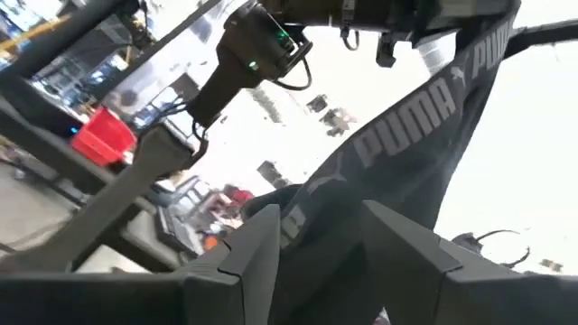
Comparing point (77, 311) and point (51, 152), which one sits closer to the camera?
point (77, 311)

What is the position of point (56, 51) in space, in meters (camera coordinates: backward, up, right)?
(-0.671, 0.266, -0.545)

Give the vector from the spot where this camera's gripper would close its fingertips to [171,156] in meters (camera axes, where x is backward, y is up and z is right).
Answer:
(-0.316, 0.032, -0.186)

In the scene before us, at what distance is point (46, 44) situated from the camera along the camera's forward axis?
2.154ft

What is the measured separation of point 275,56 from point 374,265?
25.9cm

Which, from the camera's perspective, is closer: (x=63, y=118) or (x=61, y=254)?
(x=61, y=254)

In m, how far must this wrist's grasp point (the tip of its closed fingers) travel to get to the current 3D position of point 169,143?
0.366

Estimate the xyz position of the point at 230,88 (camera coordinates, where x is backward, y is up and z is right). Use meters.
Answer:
(-0.331, 0.087, -0.069)

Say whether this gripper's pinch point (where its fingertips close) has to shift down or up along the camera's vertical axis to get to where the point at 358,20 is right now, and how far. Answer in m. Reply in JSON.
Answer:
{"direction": "up", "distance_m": 0.149}

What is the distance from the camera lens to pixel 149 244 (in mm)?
752

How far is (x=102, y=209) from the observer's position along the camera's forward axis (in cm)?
38.3

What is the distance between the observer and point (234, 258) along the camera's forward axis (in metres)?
0.065

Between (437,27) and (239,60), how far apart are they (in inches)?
7.51

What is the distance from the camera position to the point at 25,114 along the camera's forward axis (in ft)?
2.054

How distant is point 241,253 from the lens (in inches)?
2.65

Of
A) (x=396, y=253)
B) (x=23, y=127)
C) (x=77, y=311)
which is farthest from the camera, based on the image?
(x=23, y=127)

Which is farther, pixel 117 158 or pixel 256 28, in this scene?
pixel 117 158

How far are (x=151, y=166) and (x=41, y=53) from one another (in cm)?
50.3

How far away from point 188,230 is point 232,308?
41.81 inches

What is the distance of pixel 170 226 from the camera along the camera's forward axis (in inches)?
35.98

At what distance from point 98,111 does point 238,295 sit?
31.88 inches

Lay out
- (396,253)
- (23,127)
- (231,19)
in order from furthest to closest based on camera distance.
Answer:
(23,127) → (231,19) → (396,253)

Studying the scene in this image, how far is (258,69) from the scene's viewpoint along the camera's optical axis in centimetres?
30.8

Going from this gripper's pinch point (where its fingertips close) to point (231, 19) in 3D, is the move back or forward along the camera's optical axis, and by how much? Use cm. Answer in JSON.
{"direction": "forward", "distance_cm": 17.8}

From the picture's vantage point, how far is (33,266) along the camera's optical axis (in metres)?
0.332

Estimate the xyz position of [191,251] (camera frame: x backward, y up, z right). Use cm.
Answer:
(-87.3, -25.7, -30.1)

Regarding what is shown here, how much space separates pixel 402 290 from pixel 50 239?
42.1 centimetres
